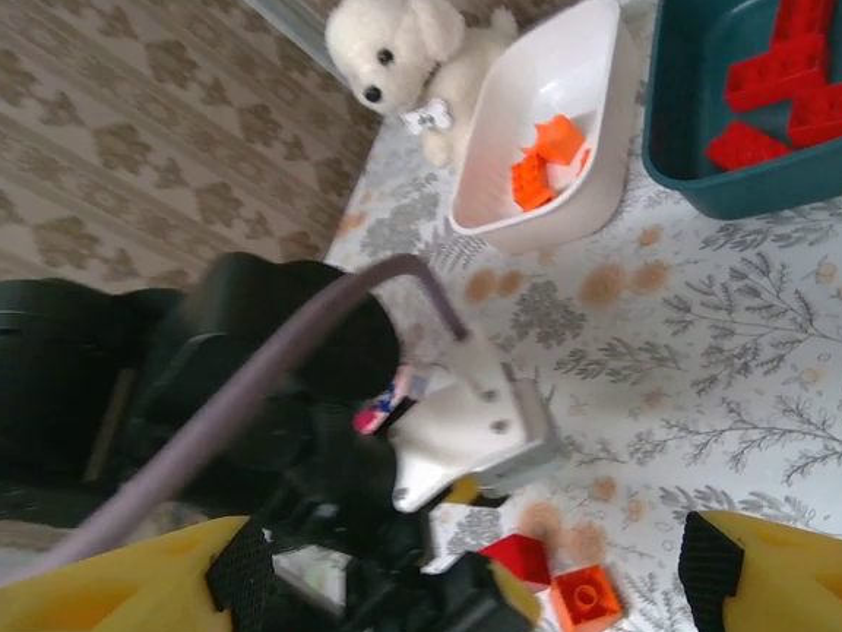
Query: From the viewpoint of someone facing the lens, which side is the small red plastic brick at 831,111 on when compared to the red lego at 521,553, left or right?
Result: Left
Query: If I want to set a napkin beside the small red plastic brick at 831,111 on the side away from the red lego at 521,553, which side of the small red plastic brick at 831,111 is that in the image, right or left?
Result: Right
